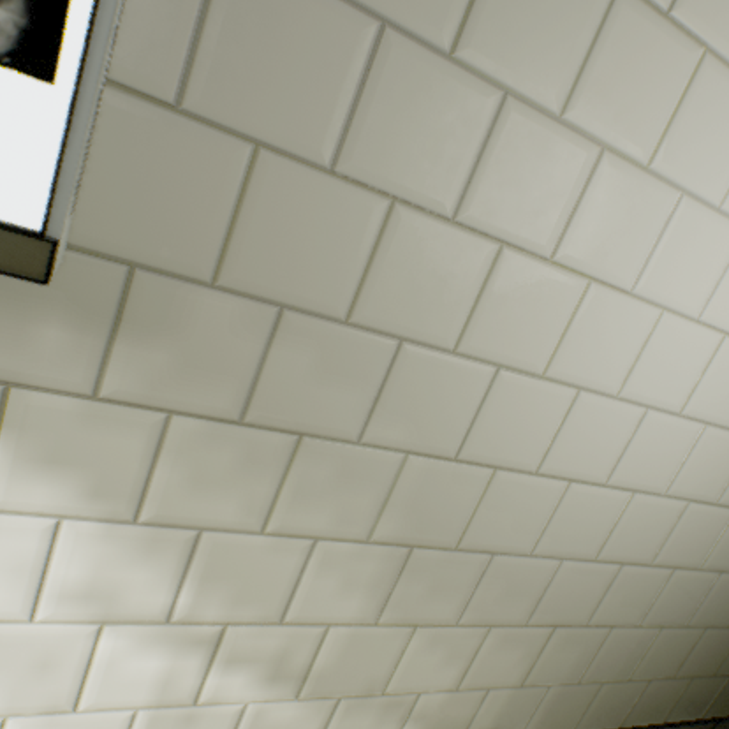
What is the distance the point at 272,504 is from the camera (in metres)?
1.21

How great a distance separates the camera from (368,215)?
100 centimetres

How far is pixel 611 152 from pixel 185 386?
94 cm

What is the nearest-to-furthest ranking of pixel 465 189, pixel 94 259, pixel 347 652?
pixel 94 259, pixel 465 189, pixel 347 652

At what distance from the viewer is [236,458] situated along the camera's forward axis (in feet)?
3.74

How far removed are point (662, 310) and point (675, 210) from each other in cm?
24

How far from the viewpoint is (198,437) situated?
1.10m

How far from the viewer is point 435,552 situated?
1420 millimetres

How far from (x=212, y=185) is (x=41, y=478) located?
596 millimetres

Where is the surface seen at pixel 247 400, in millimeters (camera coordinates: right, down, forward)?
(-217, 66, 1094)

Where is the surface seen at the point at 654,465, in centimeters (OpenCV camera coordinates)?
(82, 28, 154)

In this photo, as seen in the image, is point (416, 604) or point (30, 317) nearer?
point (30, 317)

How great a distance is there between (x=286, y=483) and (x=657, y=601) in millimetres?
1411

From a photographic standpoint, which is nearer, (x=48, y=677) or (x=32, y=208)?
(x=32, y=208)

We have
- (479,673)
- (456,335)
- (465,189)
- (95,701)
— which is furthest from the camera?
(479,673)

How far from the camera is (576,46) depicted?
97 cm

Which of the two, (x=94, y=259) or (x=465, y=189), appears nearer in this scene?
(x=94, y=259)

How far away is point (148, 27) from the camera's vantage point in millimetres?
802

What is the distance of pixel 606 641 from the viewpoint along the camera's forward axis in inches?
72.4

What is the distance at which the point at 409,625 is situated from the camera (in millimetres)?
1508

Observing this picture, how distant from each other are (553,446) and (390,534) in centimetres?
46

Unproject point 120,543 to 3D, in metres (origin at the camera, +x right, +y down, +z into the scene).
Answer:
(-0.47, 0.34, 1.15)

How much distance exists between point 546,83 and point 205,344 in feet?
2.55
